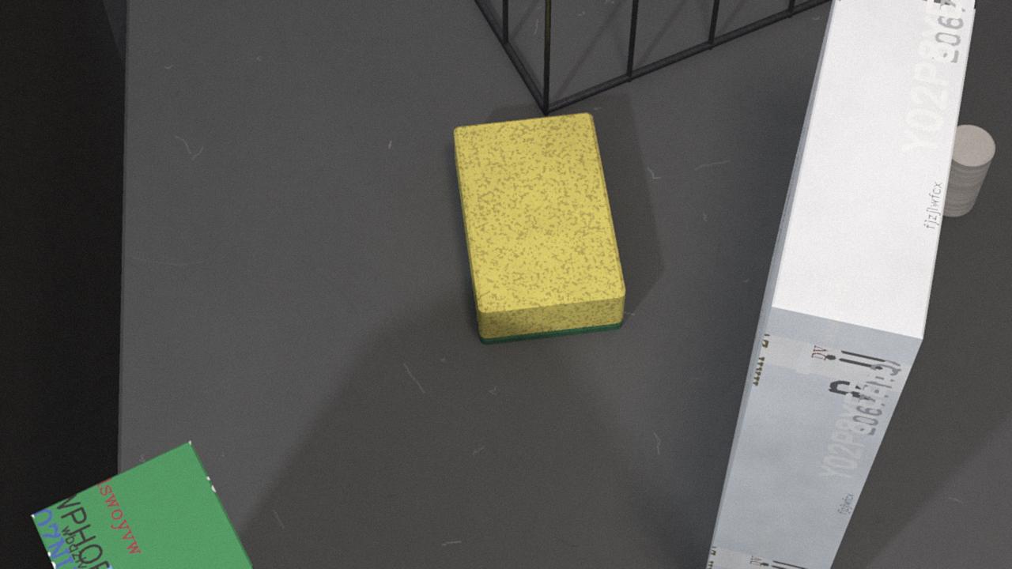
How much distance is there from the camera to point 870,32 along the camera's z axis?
664 millimetres

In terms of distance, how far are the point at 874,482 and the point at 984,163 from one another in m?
0.174

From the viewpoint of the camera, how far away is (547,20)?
92.7 centimetres

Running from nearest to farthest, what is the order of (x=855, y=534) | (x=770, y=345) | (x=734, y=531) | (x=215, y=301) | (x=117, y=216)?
(x=770, y=345) < (x=734, y=531) < (x=855, y=534) < (x=215, y=301) < (x=117, y=216)

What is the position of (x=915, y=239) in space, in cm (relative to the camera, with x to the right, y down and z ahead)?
(14.0, -1.5, 61.9)

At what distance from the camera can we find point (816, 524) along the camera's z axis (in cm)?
74.4

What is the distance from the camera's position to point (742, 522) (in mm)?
761

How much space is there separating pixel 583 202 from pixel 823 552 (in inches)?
9.55

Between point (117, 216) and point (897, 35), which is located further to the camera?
point (117, 216)

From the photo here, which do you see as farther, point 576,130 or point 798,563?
point 576,130

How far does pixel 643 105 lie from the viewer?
1002 millimetres

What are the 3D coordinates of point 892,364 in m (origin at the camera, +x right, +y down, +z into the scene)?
(0.132, 0.027, 0.619)

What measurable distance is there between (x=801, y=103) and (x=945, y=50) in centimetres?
34.3

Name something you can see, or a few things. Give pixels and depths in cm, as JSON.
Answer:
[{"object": "sponge", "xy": [538, 229], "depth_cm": 91.9}]

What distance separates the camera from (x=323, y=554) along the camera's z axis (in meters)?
0.870

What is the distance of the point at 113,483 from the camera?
26.15 inches

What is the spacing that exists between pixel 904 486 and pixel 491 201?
25.0 cm

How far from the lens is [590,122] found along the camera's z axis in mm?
952
